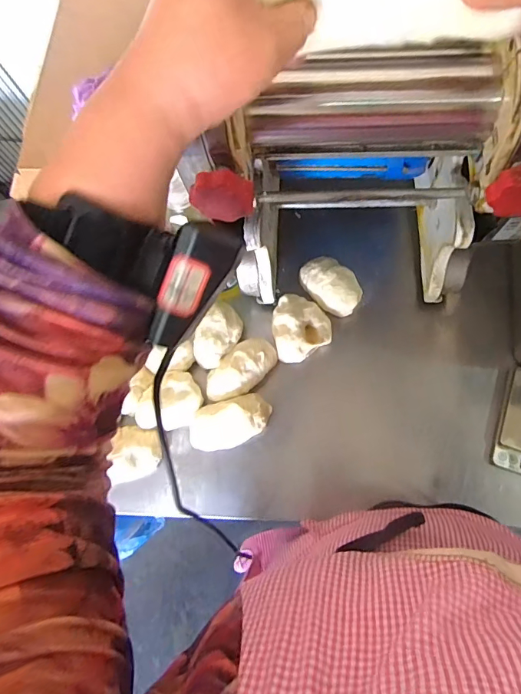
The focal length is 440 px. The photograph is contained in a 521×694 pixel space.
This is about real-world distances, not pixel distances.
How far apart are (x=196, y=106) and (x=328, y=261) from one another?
0.40m

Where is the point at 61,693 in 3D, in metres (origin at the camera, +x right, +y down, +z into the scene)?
(-0.072, 0.126, 0.174)

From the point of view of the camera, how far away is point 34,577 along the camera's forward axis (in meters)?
0.19

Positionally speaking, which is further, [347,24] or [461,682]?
[347,24]

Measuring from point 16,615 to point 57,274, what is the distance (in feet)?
0.44

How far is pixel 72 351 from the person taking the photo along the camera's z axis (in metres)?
0.21

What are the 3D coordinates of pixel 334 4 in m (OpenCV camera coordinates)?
(0.041, -0.189, 0.232)

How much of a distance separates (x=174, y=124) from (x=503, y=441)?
0.51m

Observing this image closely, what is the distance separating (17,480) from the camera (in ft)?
0.69

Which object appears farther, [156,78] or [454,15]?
[454,15]

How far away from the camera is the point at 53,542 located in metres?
0.20

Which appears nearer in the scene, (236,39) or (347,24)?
(236,39)

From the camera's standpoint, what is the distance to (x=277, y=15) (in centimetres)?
20.7

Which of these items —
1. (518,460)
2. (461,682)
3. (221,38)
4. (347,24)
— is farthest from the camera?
(518,460)

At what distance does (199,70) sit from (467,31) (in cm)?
15.4

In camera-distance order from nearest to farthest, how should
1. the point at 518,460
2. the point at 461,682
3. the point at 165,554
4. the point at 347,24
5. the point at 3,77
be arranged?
the point at 461,682 < the point at 347,24 < the point at 518,460 < the point at 3,77 < the point at 165,554

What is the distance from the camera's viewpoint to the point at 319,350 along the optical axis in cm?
59.8

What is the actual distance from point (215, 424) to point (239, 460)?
0.06m

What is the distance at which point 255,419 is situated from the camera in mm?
545

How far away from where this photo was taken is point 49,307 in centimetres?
19.9

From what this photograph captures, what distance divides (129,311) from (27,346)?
0.04m

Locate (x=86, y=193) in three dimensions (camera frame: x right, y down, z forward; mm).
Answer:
(-76, -68, 199)

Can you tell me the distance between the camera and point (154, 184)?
0.21m
